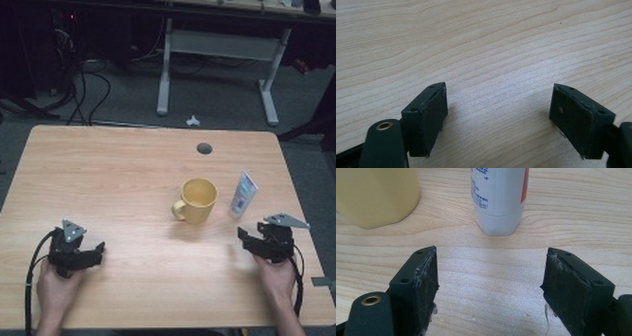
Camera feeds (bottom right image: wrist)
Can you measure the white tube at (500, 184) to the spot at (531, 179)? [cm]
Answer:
8.9 cm
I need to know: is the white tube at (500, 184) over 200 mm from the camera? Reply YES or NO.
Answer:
NO
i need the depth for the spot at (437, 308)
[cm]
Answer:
13.4 cm
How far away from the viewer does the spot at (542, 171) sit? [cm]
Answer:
20.4 cm
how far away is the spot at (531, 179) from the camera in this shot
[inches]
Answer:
7.8 in
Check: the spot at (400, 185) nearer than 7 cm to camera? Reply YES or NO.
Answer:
NO
